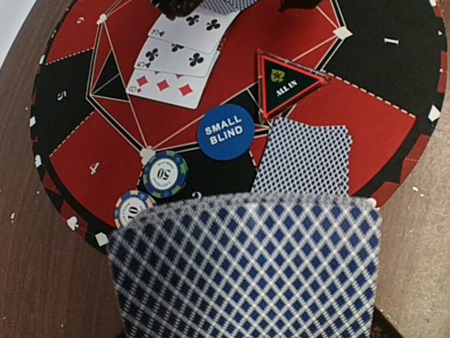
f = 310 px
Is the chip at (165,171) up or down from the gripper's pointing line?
It's down.

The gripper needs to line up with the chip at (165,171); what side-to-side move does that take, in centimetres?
Just about 7.7 centimetres to the left.

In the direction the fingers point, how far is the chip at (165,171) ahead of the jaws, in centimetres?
It's 15.1 centimetres.

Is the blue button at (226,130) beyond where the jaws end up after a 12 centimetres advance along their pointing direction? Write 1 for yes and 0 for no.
1

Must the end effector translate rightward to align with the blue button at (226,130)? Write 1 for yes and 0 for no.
0

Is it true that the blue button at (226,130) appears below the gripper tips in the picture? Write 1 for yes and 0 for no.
0.

